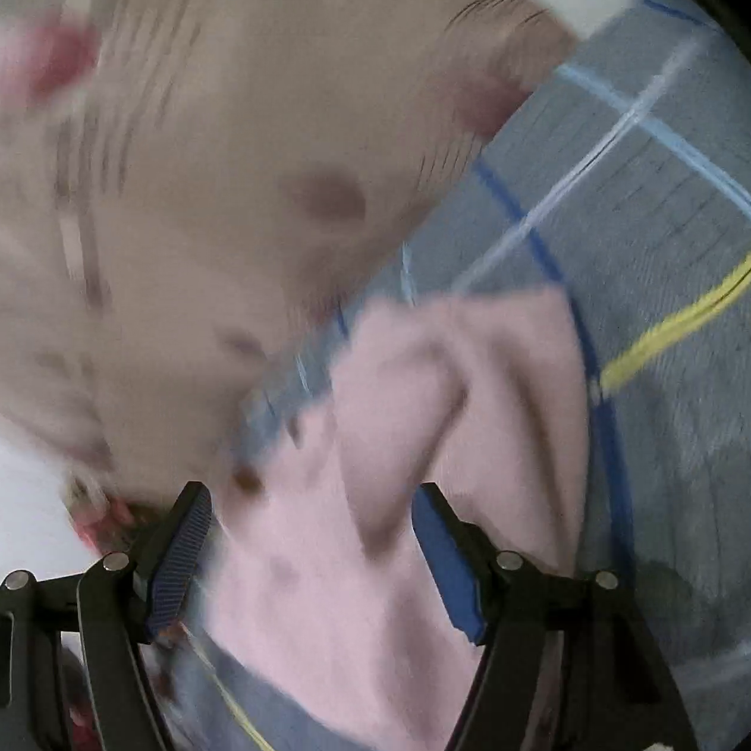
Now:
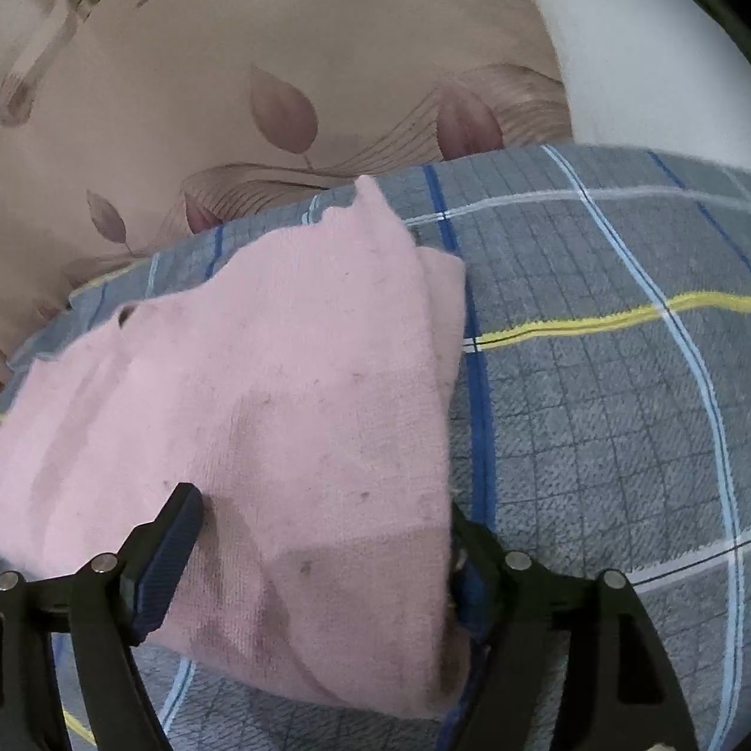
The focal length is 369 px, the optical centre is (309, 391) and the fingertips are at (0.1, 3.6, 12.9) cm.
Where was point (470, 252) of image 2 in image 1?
[566, 265]
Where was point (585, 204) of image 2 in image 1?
[641, 125]
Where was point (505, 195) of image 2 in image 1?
[571, 170]
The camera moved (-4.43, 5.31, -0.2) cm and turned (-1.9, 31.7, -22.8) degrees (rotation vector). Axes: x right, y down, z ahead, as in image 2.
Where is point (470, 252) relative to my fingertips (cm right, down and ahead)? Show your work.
In image 1: (566, 265)
Lens distortion: too large to triangulate
Depth ≈ 18.7 cm
Right of the camera ≈ 9.3 cm
Down from the camera ≈ -8.0 cm
Offset = (right, down, depth) - fingertips = (9.3, -8.0, 18.7) - (0.1, 3.6, 12.9) = (9.2, -11.6, 5.8) cm
Between the fingers? no
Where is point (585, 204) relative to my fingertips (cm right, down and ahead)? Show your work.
In image 1: (641, 125)
Lens distortion: too large to triangulate
Depth ≈ 16.4 cm
Right of the camera ≈ 17.9 cm
Down from the camera ≈ -12.2 cm
Offset = (right, down, depth) - fingertips = (17.9, -12.2, 16.4) - (0.1, 3.6, 12.9) = (17.8, -15.8, 3.5) cm
Between the fingers? no
